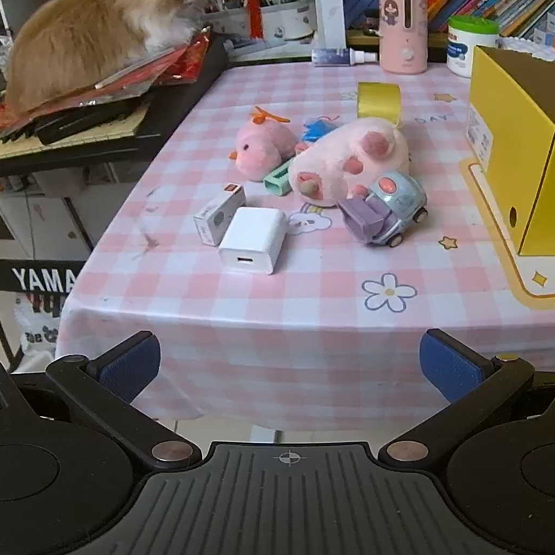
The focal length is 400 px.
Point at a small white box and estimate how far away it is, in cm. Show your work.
Position in the image: (218, 214)
Opposite edges: (201, 239), (235, 185)
Span in pixels = √((235 - 201)² + (239 - 185)²) = 64 px
True span ≈ 5.7 cm
Depth = focal length × true span / span in pixels = 400 × 5.7 / 64 = 35.6 cm
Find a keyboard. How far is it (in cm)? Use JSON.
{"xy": [20, 146], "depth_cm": 57.2}
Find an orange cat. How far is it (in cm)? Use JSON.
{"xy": [95, 32], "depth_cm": 56.6}
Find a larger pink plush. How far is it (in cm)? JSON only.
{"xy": [352, 162], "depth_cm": 32.8}
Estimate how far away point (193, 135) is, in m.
0.52
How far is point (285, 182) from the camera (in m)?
0.39
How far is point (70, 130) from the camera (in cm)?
54.4
